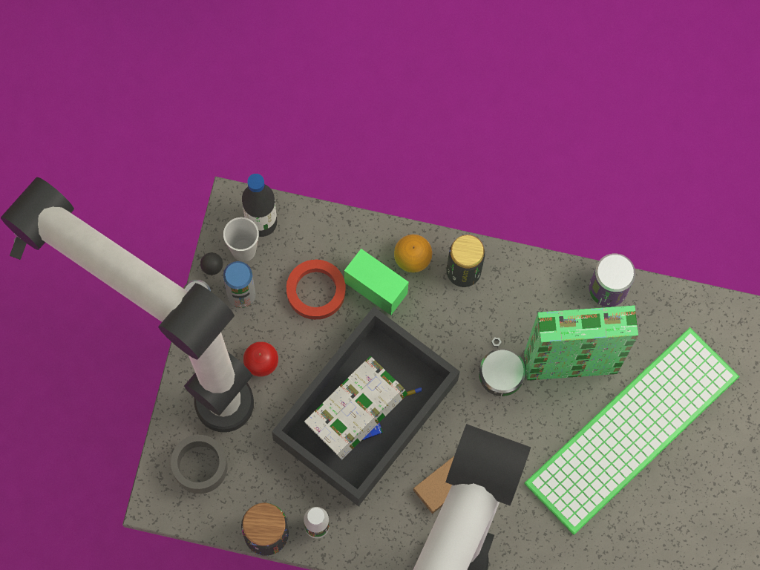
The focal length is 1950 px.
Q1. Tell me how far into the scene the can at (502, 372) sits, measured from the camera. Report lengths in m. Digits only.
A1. 3.61

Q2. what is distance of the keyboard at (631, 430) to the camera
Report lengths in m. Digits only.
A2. 3.60

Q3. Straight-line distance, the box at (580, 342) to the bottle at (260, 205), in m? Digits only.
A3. 0.64

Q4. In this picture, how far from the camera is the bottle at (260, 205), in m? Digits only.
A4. 3.56

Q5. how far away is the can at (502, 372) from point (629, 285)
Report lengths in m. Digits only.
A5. 0.28

